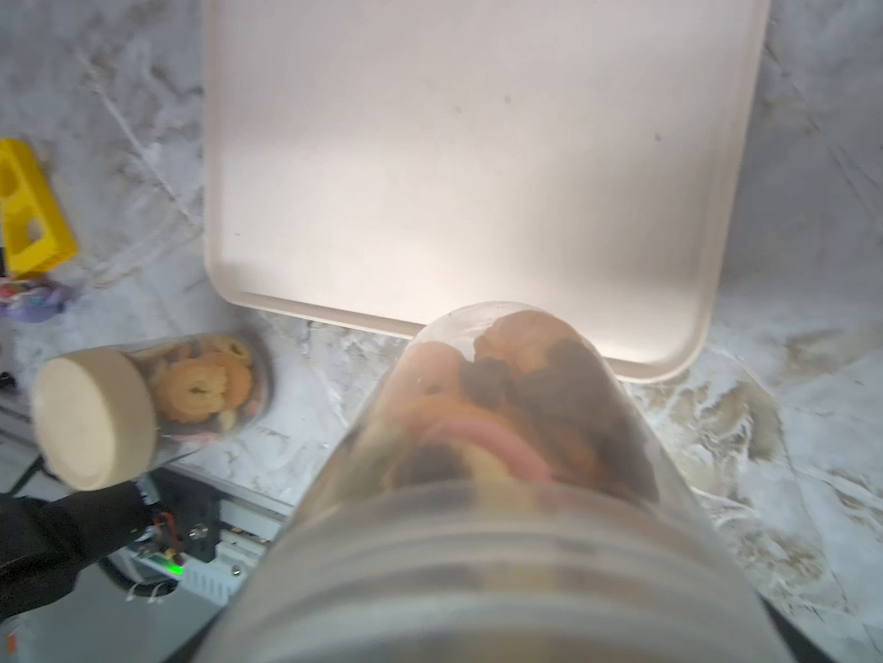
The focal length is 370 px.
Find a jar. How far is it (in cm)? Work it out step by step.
Location: (127, 406)
Edges: (139, 343), (166, 462)
Span in the image = sqrt((166 - 139)^2 + (462 - 343)^2) = 122 px
Physical span ≈ 7.8 cm
Distance = focal length * physical span / span in the image = 370 * 7.8 / 122 = 23.7 cm
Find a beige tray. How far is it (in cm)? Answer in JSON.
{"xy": [451, 153], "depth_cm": 24.5}
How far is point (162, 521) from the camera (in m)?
0.371
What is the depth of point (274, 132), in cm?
28.8
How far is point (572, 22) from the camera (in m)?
0.214
